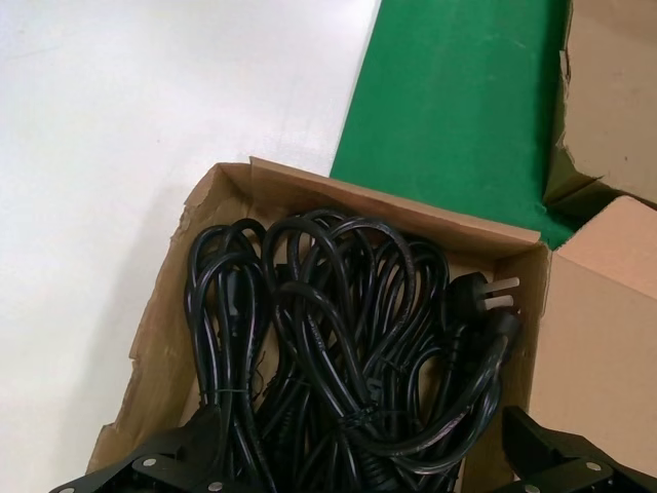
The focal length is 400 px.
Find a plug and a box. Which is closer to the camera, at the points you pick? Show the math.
Plug: pixel (470, 293), depth ≈ 23.8 cm
Box: pixel (606, 118), depth ≈ 32.8 cm
Depths: 23.8 < 32.8
Closer to the camera: plug
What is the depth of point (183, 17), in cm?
31.0
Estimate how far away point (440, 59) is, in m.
0.32
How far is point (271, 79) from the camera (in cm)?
30.6
